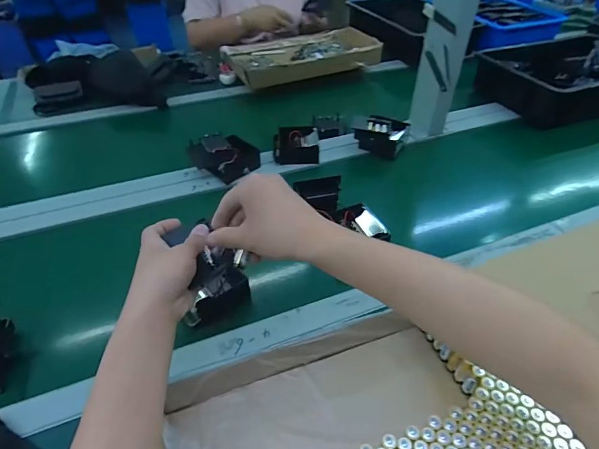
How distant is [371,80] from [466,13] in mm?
491

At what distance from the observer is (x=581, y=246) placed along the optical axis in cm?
58.2

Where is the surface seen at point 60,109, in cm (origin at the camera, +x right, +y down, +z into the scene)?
(-62.1, -29.9, 99.4)

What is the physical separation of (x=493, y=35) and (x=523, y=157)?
1.766 feet

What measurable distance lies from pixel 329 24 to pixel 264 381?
141.1 centimetres

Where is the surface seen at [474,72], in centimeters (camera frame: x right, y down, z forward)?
(46.7, -40.5, 102.3)

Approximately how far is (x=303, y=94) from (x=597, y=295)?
89.1cm

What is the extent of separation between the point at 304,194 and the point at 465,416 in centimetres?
37.7

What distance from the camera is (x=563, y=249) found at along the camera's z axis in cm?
57.7

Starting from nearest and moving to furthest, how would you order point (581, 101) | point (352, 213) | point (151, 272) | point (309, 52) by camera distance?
point (151, 272) → point (352, 213) → point (581, 101) → point (309, 52)

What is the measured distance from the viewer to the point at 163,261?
40.1cm

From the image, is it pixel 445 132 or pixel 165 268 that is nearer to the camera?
pixel 165 268

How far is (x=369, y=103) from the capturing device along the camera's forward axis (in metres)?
1.216

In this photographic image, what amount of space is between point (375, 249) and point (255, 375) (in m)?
0.201

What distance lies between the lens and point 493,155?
908 millimetres

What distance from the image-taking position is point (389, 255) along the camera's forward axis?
1.134ft

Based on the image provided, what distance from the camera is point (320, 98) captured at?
3.876ft

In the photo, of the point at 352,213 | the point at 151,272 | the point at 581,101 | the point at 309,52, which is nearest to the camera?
the point at 151,272

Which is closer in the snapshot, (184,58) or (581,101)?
(581,101)

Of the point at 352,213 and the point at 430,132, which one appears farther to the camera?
the point at 430,132

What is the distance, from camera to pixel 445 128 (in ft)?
2.834

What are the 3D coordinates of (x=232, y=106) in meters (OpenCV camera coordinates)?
(-0.188, -0.334, 1.084)

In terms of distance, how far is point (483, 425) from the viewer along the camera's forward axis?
36.5 centimetres
